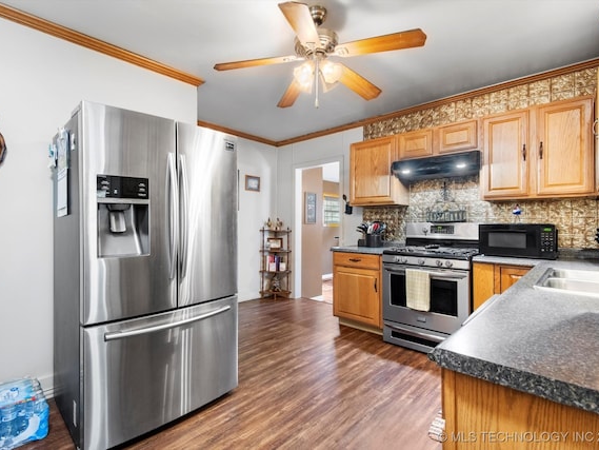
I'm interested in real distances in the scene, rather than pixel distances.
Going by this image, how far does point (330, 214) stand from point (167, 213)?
6260 millimetres

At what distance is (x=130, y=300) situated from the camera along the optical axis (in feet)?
5.44

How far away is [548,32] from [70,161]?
3324 millimetres

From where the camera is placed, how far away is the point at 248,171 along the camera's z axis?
495 centimetres

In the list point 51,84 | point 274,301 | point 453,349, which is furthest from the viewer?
point 274,301

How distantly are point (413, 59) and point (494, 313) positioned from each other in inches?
94.7

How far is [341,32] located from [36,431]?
3142 mm

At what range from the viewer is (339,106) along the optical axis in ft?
12.1

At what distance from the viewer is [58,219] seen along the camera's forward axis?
199cm

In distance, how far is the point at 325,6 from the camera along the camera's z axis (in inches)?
76.9

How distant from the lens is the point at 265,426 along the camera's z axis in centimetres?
184

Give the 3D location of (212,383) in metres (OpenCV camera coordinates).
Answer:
(-0.57, 1.03, 2.00)

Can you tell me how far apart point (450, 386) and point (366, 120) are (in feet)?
12.8

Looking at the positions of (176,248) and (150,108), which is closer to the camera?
(176,248)

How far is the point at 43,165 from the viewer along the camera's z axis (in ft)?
6.94

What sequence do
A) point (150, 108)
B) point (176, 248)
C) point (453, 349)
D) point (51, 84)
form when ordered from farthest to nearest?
point (150, 108)
point (51, 84)
point (176, 248)
point (453, 349)

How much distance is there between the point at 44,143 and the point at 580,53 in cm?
415

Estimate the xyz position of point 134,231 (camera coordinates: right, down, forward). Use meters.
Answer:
(-0.97, 0.04, 1.79)

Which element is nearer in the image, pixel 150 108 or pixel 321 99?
pixel 150 108

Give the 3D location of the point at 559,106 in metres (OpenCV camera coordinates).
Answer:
(2.10, -0.95, 2.56)

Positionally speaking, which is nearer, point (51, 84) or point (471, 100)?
point (51, 84)

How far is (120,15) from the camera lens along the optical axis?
2040mm

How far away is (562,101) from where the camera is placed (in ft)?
8.40
